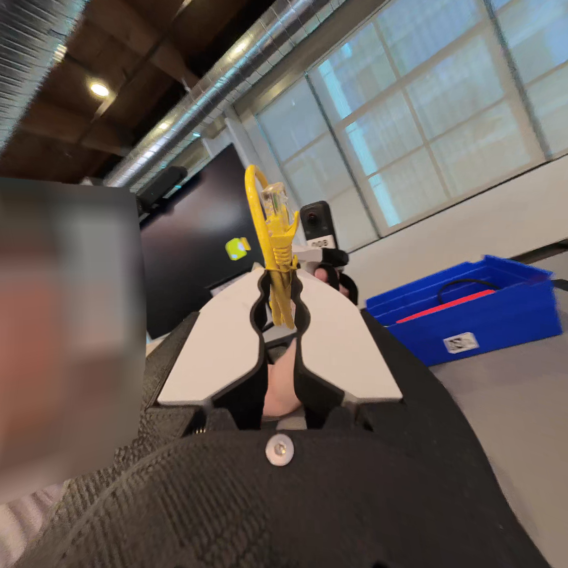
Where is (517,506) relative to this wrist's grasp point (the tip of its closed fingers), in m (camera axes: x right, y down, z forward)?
(0.212, 0.208, 0.070)

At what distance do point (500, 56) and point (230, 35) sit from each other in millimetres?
2542

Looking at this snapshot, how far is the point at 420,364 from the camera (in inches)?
2.89

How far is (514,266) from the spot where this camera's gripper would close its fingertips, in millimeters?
500

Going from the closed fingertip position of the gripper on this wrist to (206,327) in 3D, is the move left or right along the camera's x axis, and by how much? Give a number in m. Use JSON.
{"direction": "left", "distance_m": 0.027}

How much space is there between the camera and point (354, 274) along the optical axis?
2916 millimetres

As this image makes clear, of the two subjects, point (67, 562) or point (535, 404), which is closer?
point (67, 562)

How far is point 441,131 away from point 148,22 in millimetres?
2896

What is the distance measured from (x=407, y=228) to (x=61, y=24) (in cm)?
300.7

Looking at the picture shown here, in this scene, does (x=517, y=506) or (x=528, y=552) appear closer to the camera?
(x=528, y=552)

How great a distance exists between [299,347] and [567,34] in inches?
143.39

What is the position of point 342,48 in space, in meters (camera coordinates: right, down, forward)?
(0.607, -2.444, 2.474)

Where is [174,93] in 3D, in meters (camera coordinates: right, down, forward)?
(-1.276, -2.207, 2.766)

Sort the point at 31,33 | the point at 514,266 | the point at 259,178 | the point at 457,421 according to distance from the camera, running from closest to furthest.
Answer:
the point at 457,421 < the point at 259,178 < the point at 514,266 < the point at 31,33

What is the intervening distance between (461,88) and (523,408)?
313.5cm

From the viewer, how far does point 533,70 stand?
2074 mm

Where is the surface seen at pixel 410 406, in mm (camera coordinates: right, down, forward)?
(33, 32, 62)

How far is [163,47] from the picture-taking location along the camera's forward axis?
216.9 centimetres

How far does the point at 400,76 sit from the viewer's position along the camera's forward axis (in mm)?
2381

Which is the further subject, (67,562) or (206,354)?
(206,354)

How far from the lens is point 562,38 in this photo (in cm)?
197.6

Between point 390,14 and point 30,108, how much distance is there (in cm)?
347.5

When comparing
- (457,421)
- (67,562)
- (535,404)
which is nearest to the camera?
(67,562)

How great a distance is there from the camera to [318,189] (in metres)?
2.901

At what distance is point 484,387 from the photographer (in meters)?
0.344

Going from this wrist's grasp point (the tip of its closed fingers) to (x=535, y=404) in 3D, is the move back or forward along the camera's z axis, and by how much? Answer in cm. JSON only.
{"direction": "forward", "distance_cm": 14.3}

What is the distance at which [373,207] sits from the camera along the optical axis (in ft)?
9.031
